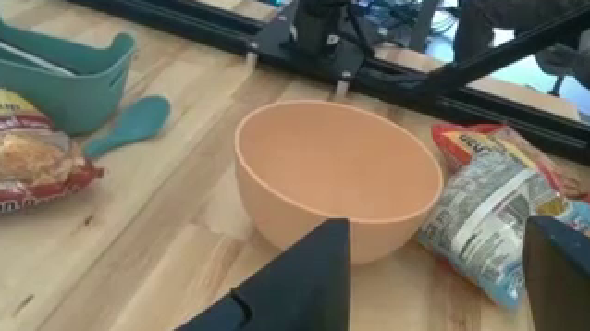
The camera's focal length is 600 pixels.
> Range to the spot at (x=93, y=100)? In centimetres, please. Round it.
50cm
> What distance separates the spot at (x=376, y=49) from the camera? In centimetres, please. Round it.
76cm
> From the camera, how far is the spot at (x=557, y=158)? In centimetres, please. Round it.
65cm
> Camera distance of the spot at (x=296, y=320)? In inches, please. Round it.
3in
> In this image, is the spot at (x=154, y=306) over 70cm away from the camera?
No
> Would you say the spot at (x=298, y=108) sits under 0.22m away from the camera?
No
